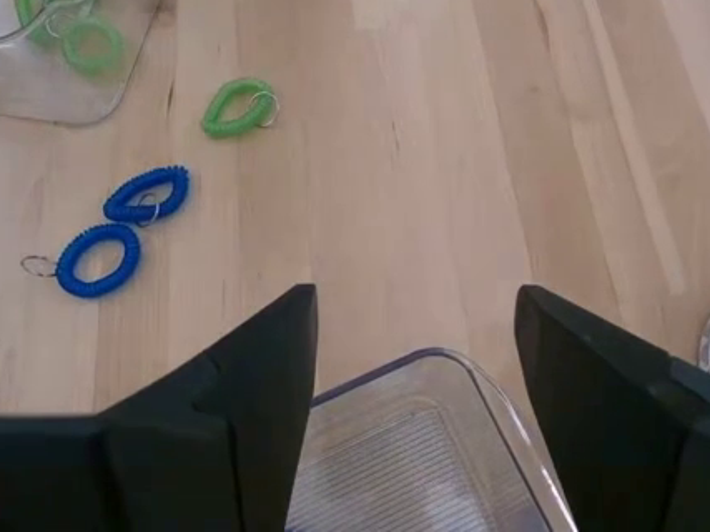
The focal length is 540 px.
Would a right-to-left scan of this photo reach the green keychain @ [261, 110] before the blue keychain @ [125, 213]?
Yes.

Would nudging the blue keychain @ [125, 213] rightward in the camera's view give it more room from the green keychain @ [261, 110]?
No.

